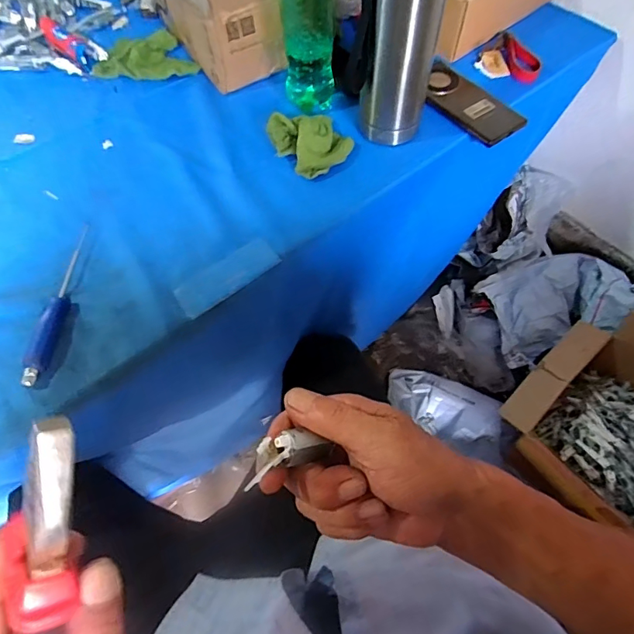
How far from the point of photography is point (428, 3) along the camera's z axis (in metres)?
0.46

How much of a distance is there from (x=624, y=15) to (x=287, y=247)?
0.64 meters

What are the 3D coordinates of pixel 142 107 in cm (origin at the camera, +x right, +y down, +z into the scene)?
(-23.4, -28.0, 62.1)

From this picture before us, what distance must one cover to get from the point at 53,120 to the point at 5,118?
0.214 ft

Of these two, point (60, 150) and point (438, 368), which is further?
point (438, 368)

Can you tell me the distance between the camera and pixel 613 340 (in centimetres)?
89.8

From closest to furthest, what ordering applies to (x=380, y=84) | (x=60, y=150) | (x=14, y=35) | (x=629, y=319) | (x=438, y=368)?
(x=380, y=84) → (x=60, y=150) → (x=14, y=35) → (x=629, y=319) → (x=438, y=368)

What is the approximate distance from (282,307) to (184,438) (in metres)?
0.26

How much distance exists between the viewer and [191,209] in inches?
20.63

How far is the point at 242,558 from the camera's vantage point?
0.52 m

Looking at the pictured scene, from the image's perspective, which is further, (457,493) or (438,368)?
(438,368)

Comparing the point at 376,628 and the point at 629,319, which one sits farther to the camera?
the point at 629,319

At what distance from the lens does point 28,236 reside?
20.51 inches

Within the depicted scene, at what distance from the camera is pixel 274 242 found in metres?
0.51

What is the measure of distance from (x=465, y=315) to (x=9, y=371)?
0.89 m

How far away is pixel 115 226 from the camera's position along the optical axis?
0.52m

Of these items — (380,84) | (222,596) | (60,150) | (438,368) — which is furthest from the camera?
(438,368)

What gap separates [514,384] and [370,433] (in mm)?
833

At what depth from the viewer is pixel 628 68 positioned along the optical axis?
0.72 metres

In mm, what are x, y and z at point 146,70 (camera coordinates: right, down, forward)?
(-238, -344, 648)

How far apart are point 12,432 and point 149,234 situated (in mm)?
233

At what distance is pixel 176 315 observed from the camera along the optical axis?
1.531 ft

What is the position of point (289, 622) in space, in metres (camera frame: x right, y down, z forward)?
(-0.019, 0.213, 0.323)
